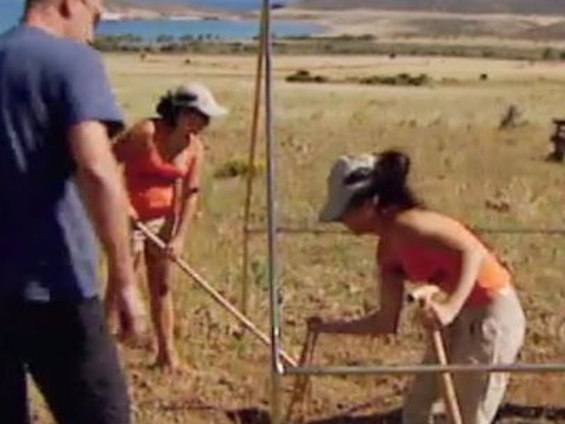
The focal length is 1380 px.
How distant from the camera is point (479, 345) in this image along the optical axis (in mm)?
4626

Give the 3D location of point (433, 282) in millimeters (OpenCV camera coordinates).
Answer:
(492, 230, 4488)

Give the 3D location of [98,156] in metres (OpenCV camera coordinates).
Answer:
(-0.48, -0.14, 3.70)

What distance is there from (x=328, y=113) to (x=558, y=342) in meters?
22.3

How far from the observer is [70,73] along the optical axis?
12.2 feet

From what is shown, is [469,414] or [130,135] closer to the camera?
[469,414]

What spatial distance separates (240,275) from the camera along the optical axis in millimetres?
9423

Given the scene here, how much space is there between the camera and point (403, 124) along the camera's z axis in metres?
25.1

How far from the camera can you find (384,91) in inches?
1705

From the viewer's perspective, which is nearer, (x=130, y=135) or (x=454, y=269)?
(x=454, y=269)

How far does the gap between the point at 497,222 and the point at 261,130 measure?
10403mm

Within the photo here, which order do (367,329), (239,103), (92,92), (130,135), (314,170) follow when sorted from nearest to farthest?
1. (92,92)
2. (367,329)
3. (130,135)
4. (314,170)
5. (239,103)

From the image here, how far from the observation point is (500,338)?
15.1 ft

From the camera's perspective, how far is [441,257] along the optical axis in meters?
4.41

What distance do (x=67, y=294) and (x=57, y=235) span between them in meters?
0.17

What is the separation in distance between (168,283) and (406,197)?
247 cm

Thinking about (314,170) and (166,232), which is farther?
(314,170)

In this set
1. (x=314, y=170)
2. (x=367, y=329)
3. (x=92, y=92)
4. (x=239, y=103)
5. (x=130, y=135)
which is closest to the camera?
(x=92, y=92)

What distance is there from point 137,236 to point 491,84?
46454mm

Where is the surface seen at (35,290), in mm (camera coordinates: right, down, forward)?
(-667, 216, 3836)

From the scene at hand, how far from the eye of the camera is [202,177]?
15.5 m

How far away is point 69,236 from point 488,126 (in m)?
22.1

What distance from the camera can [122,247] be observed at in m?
3.76
